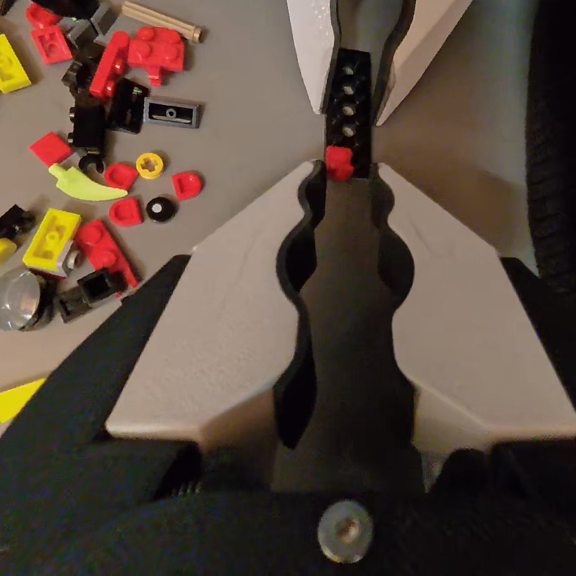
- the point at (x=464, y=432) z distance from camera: 0.067 metres
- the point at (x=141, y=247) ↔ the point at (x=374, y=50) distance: 0.108 metres
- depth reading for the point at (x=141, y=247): 0.145 metres
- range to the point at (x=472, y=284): 0.085 metres
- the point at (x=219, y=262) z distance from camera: 0.097 metres
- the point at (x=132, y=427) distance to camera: 0.072 metres
